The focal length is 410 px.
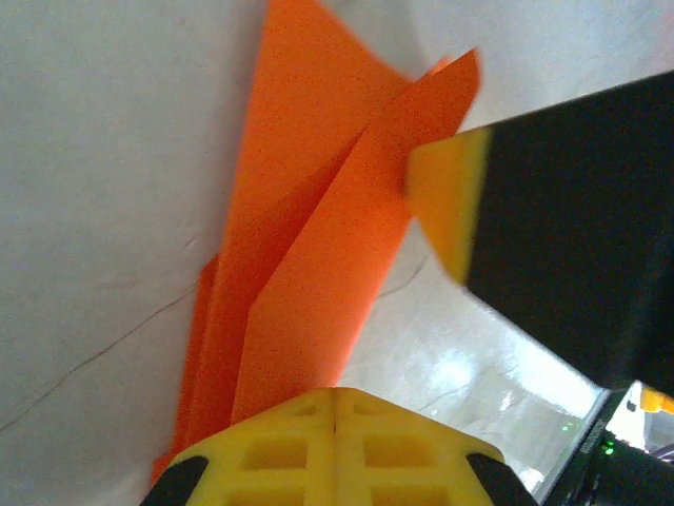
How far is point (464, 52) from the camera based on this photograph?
12.8 cm

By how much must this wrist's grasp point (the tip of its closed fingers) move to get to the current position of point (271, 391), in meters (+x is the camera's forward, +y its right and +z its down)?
(0.010, -0.016, -0.001)

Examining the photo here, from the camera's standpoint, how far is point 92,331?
0.243ft

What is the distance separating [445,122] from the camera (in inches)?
4.84

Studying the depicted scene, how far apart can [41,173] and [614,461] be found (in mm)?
452

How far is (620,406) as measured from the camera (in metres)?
0.399

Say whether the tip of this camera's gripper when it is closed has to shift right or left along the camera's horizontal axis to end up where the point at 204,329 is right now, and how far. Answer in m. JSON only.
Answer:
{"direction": "left", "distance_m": 0.028}

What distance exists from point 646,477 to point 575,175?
397mm

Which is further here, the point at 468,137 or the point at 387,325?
the point at 387,325

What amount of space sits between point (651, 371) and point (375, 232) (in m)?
0.068

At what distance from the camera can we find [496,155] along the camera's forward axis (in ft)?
0.259

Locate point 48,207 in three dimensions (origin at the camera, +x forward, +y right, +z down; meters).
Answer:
(0.066, -0.045, -0.008)

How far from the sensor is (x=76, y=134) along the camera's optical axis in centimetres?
6.6

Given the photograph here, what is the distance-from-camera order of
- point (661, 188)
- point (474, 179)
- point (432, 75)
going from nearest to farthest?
point (661, 188) < point (474, 179) < point (432, 75)

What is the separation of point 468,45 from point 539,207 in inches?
3.02

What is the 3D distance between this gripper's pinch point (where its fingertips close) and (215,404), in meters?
0.027

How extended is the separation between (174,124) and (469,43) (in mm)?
98

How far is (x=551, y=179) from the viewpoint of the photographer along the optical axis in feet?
0.240

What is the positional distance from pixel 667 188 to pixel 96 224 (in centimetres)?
9.2

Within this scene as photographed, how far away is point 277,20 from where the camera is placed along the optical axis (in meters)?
0.083

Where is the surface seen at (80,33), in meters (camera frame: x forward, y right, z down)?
(0.063, -0.039, -0.034)

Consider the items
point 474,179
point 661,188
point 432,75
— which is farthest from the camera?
point 432,75

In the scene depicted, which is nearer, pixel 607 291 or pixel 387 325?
pixel 607 291

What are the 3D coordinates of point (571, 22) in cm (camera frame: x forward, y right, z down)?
(17.0, 10.0, -9.6)

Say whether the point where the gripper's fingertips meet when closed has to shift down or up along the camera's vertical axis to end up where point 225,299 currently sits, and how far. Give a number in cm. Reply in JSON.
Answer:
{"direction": "up", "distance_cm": 2.5}

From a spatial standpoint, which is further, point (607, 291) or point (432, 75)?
point (432, 75)

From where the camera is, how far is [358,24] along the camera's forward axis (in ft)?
0.322
